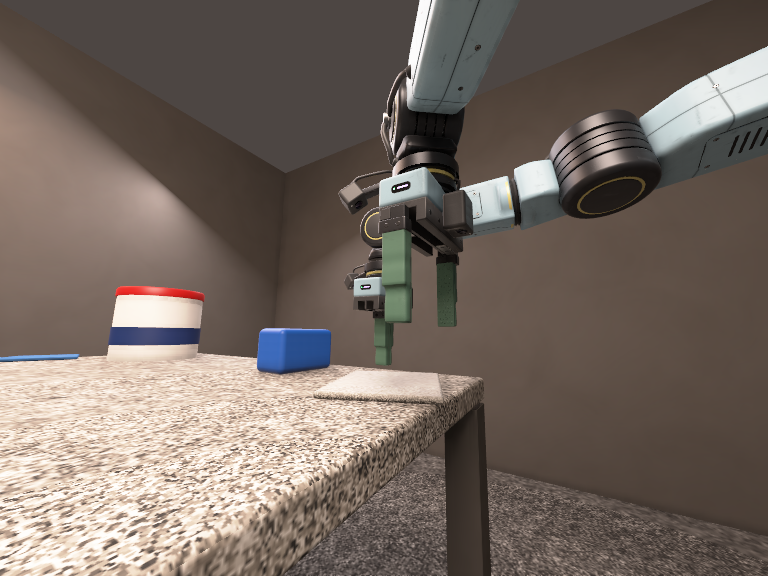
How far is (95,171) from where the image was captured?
6.079 ft

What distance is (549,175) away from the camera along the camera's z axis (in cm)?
35.8

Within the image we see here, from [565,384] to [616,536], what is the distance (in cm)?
65.4

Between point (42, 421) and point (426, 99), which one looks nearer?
point (426, 99)

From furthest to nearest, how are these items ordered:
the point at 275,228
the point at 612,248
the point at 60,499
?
the point at 275,228, the point at 612,248, the point at 60,499

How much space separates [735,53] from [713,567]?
7.610 ft

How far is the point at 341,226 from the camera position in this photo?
2667 millimetres

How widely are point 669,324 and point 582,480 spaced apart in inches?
36.59

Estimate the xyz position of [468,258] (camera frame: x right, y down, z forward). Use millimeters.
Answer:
(596, -208, 2003)

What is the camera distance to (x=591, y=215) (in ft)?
1.193

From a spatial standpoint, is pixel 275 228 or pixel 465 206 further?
pixel 275 228

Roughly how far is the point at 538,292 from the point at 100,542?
194.8 centimetres

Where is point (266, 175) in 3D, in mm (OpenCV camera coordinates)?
(-1240, -1188, 2998)

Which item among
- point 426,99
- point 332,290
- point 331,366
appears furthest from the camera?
point 332,290

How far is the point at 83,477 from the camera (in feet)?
0.648

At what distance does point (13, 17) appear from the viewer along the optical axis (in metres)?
1.604

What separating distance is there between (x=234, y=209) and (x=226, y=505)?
2.946 metres

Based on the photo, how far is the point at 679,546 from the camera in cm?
112.4

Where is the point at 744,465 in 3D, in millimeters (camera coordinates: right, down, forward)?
(1580, 778, 1245)

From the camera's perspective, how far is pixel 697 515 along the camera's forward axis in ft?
4.245

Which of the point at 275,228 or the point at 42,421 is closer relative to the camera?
the point at 42,421

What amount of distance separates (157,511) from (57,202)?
247.0 centimetres

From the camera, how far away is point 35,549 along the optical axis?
133 mm
